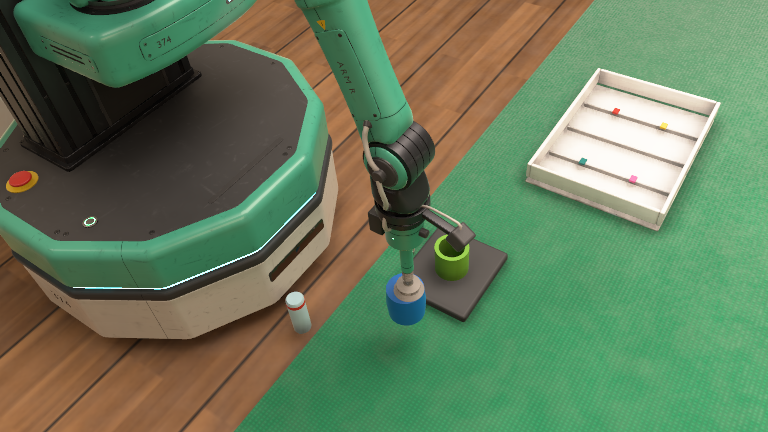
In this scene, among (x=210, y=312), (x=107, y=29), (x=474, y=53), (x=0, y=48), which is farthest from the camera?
(x=474, y=53)

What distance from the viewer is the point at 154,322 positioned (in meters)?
0.996

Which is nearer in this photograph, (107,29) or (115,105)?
(107,29)

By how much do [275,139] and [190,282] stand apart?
0.258 m

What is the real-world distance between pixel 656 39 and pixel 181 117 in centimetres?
114.5

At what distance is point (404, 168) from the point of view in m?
0.704

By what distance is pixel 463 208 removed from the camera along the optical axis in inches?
48.16

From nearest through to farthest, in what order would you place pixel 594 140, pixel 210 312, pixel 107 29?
1. pixel 107 29
2. pixel 210 312
3. pixel 594 140

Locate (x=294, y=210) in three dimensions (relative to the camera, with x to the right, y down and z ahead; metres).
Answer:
(-0.141, -0.009, 1.007)

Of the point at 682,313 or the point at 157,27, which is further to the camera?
the point at 682,313

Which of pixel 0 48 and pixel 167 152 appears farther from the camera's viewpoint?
pixel 167 152

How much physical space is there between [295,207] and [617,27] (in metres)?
1.047

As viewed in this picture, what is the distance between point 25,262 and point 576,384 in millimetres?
867

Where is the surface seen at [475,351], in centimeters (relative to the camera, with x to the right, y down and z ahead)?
(14.5, 21.5, 101.3)

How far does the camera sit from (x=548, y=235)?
1.163m

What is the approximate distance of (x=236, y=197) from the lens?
0.934m

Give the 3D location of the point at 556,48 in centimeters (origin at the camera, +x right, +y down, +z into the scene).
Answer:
(42.1, -40.9, 156.2)

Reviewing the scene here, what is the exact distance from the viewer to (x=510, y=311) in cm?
105.9

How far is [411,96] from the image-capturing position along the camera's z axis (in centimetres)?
147.8

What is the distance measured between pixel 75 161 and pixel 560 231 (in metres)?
0.831

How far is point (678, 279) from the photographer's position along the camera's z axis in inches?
42.47

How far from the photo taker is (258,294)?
1.029m

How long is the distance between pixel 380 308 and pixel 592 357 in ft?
1.138
